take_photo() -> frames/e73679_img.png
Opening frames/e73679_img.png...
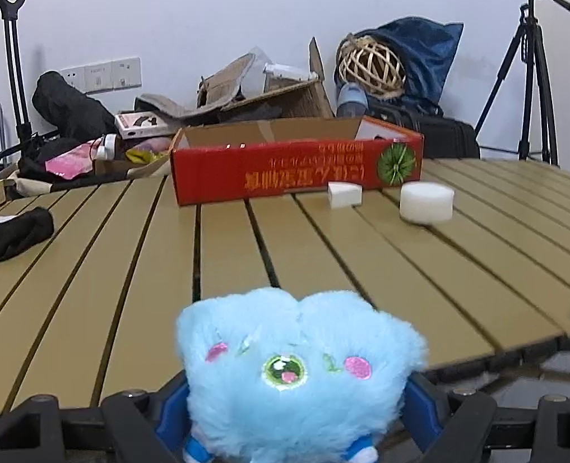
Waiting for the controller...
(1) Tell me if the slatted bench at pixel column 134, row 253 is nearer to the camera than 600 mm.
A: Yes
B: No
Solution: A
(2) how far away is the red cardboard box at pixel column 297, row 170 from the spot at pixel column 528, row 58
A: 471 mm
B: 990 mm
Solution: B
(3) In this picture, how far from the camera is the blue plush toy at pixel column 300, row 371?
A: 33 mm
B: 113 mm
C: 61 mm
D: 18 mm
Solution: B
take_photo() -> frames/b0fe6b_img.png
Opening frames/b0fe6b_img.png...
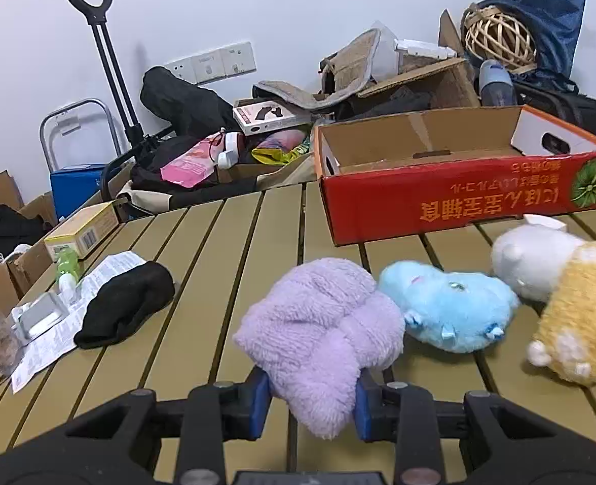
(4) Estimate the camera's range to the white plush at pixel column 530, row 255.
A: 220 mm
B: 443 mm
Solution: A
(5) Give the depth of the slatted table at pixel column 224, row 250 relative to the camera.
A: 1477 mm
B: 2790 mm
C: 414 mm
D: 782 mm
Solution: C
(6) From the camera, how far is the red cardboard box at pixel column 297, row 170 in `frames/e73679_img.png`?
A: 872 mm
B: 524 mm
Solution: B
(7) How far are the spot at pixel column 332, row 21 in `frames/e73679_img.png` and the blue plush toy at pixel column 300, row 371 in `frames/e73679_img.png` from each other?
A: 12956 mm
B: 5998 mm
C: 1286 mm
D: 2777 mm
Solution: C
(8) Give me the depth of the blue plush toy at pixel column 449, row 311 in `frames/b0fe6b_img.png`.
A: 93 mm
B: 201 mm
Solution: B
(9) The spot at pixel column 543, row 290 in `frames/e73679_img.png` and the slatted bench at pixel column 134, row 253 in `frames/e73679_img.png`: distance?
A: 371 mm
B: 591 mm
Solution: A
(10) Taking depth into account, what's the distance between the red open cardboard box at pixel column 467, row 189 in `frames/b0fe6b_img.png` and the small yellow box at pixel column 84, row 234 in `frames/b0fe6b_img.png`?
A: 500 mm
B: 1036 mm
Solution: A
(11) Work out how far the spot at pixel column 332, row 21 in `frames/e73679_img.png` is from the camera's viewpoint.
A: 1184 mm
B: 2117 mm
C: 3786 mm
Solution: A
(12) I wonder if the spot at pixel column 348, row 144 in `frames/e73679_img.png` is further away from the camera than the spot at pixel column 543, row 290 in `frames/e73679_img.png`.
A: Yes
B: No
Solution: A
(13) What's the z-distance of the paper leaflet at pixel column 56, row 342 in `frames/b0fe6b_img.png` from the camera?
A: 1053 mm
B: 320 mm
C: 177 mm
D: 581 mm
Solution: B
